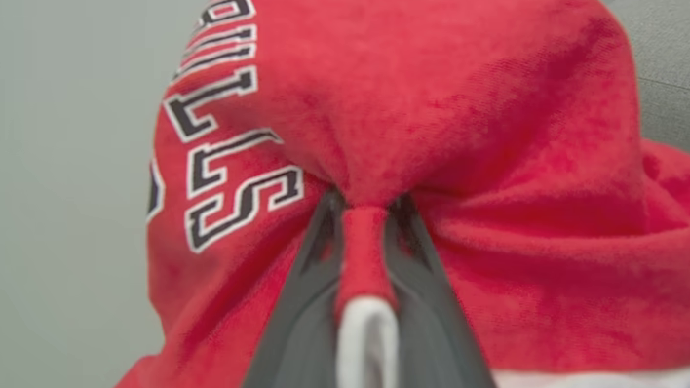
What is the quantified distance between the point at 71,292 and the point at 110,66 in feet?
0.908

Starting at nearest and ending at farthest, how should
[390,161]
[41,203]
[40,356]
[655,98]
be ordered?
[390,161] → [655,98] → [41,203] → [40,356]

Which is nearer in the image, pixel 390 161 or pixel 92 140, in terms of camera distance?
pixel 390 161

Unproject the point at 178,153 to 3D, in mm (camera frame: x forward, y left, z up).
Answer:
(108, 37, 9)

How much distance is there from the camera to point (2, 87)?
1.566 feet

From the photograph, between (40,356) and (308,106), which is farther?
(40,356)

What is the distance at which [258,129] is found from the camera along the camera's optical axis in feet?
0.335

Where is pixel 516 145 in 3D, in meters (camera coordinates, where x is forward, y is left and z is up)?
(0.097, -0.035, 0.010)

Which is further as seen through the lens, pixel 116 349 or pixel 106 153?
pixel 116 349

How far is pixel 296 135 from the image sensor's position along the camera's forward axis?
0.313 ft

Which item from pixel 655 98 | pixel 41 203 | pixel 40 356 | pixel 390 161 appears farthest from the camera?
pixel 40 356

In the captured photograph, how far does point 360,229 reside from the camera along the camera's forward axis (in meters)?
0.084

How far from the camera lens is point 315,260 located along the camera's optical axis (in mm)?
85

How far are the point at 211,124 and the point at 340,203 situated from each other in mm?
35

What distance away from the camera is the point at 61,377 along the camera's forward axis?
63.2 cm

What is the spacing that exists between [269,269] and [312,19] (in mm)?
56

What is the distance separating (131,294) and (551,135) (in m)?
0.643

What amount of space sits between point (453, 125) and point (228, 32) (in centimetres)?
5.6

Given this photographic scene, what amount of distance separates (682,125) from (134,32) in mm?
559

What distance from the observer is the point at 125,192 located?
0.582 metres

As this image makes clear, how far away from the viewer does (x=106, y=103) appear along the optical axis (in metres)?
0.533

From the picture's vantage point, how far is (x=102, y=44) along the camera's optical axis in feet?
1.665

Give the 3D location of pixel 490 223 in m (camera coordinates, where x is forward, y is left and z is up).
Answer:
(0.096, -0.030, -0.006)
